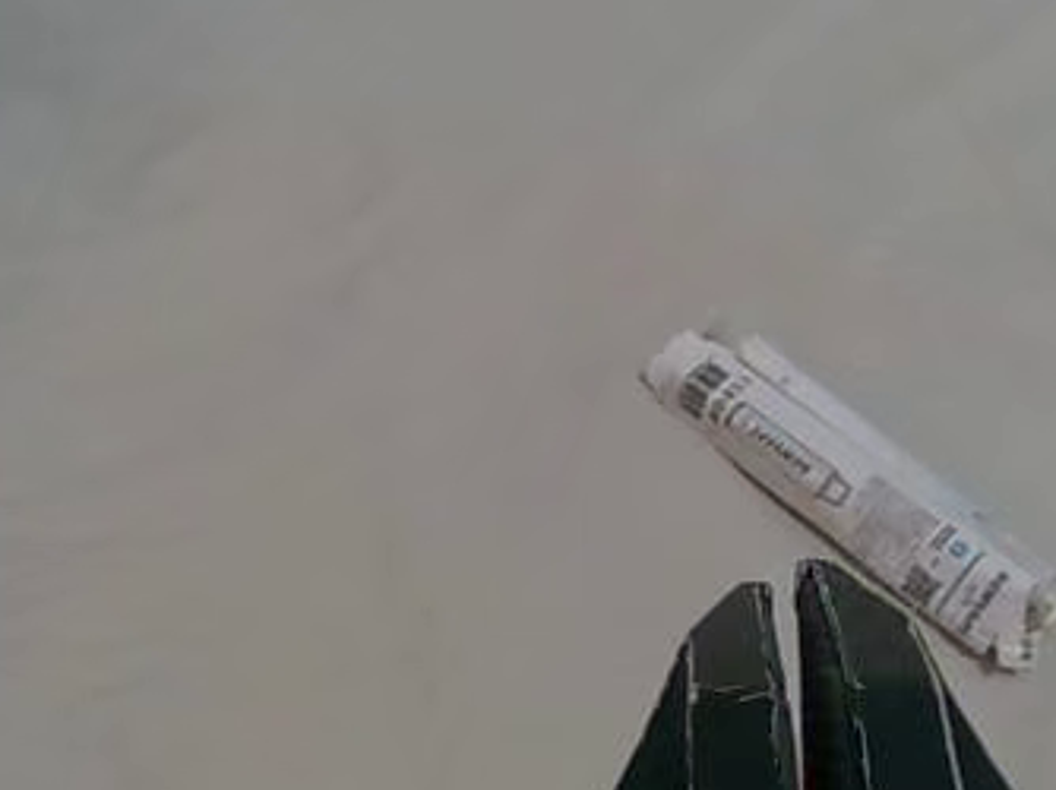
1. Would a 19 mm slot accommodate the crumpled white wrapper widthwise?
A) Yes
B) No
B) No
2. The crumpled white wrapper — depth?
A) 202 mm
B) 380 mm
B) 380 mm
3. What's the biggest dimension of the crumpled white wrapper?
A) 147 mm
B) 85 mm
A) 147 mm
